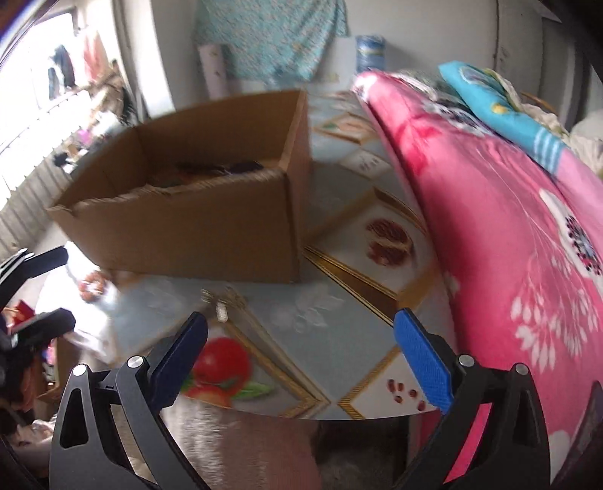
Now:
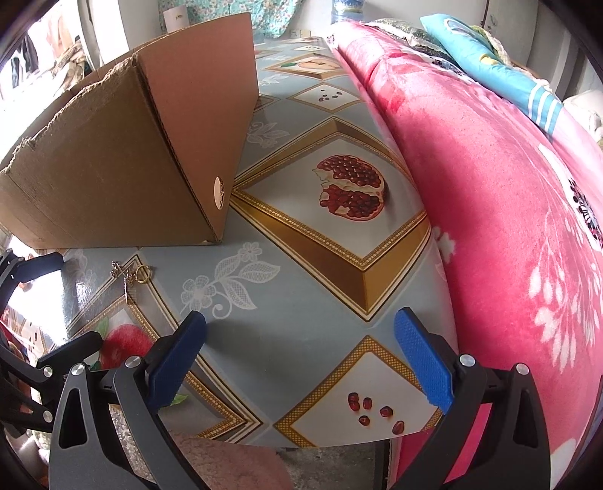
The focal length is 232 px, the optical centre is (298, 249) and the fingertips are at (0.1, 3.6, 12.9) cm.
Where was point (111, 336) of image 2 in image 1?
[206, 346]
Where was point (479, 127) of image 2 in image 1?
[483, 190]
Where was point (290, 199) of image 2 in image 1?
[346, 252]
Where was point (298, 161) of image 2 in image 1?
[349, 223]
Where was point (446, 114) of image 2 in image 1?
[458, 179]
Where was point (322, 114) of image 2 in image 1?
[364, 182]
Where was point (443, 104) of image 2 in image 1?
[456, 170]
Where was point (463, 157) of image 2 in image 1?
[468, 217]
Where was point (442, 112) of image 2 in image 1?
[455, 177]
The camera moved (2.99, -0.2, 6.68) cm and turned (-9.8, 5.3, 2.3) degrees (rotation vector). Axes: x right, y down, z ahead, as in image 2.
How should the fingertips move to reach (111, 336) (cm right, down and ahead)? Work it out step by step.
Same point in image 1: (206, 346)
Lens distortion: too large to triangulate
Depth by eye: about 10.5 cm
Right of the camera: about -12.1 cm
Down from the camera: about 5.6 cm
Offset = (right, down, depth) - fingertips = (-12.1, 5.6, 10.5) - (0.1, 3.6, 12.9) = (-12.2, 2.0, -2.4) cm
If I closed now, would that point be between the fingertips? no
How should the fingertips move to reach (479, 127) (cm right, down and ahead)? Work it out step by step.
Same point in image 1: (483, 190)
Lens distortion: too large to triangulate
Depth by eye: about 15.0 cm
Right of the camera: about 17.5 cm
Down from the camera: about -11.9 cm
Offset = (right, down, depth) - fingertips = (17.5, -11.9, 15.0) - (0.1, 3.6, 12.9) = (17.4, -15.5, 2.1) cm
If I closed now, would that point be between the fingertips? no
